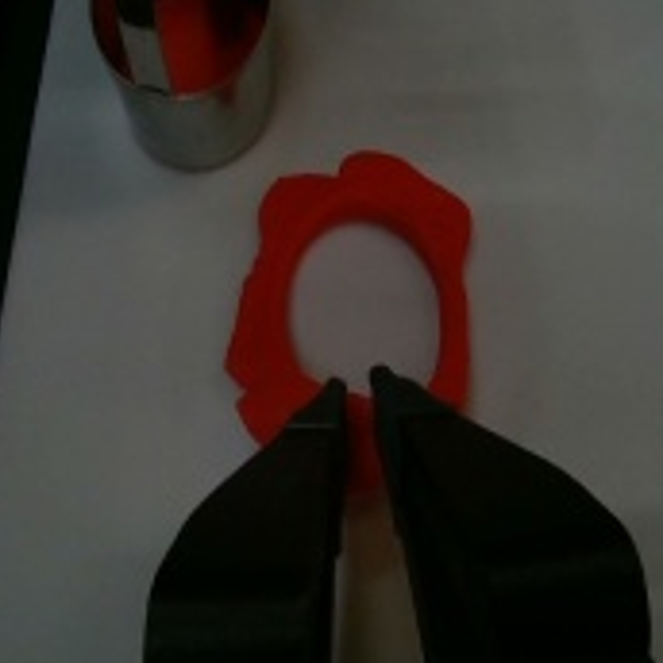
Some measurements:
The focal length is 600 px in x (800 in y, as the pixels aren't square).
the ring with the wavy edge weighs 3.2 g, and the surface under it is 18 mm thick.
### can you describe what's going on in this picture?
a black two-fingered gripper is reaching over a red ring with a wavy outer edge, which sits on a pale surface. a metal cup-like container with something red inside is at the top left. the whole scene is pretty dim.

### Can you measure the point at [607, 271] to the surface at [483, 387], in metres?
0.044 meters

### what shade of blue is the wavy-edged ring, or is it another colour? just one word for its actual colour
red

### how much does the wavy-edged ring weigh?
the ring weighs 3.2 g.

### Please report the distance between the lens and the point at [183, 71]. Give it in metres.
0.150 meters

### Next: the surface at [545, 86] or the surface at [483, 387], which is closer to the camera?
the surface at [483, 387]

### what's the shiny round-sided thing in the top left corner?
a metal cup or can

